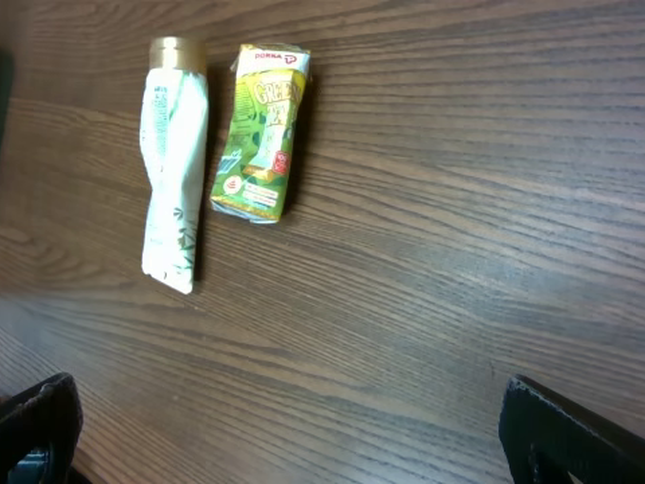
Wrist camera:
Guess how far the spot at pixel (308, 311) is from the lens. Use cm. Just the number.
34.1
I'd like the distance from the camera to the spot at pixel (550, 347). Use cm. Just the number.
27.5
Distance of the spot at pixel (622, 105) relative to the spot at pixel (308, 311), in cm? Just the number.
24.3
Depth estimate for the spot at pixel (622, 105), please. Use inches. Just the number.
10.7
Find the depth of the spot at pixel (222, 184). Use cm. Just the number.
32.6
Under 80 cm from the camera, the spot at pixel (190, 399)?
yes
